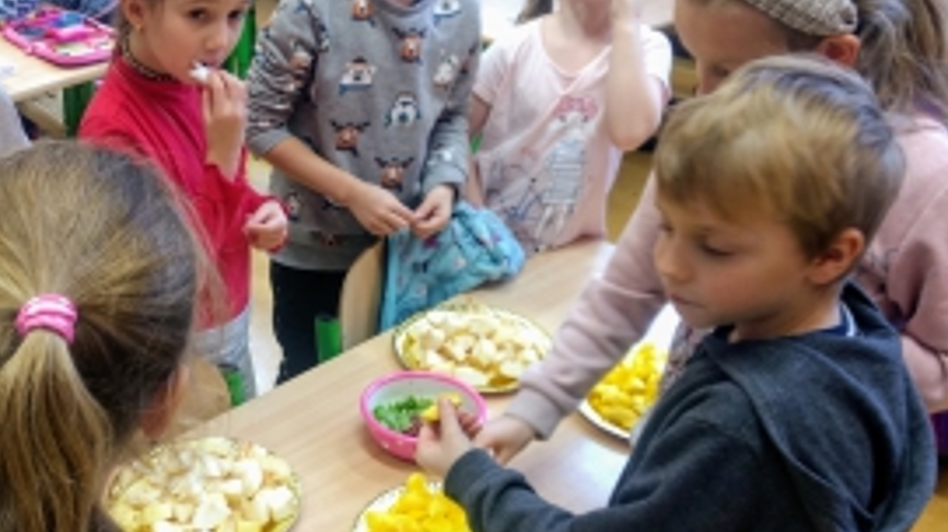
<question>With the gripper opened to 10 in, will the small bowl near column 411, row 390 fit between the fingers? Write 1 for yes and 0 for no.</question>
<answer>1</answer>
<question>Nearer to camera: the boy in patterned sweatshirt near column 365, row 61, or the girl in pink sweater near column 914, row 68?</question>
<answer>Going with the girl in pink sweater.</answer>
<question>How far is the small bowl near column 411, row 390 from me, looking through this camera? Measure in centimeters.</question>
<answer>I'd say 170.2 cm.</answer>
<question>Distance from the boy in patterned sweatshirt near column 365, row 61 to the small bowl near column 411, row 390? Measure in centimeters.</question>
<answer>Best guess: 45.9 cm.</answer>
